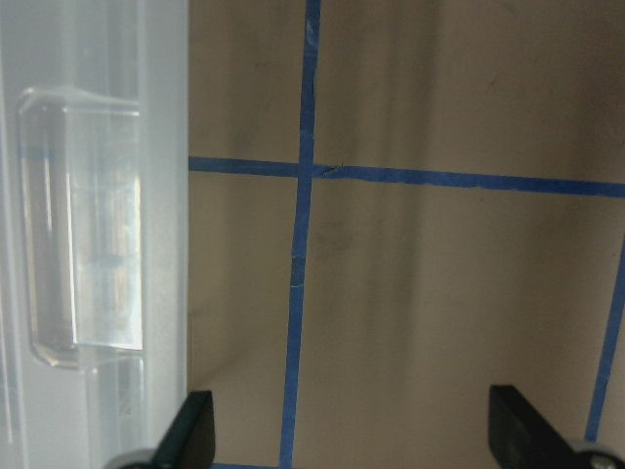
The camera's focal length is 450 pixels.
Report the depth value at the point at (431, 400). About 0.350 metres
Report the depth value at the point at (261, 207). About 0.324 metres
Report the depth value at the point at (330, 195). About 0.322 metres
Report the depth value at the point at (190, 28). About 0.304 metres
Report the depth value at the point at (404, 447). About 0.358 metres
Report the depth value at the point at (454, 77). About 0.306 metres
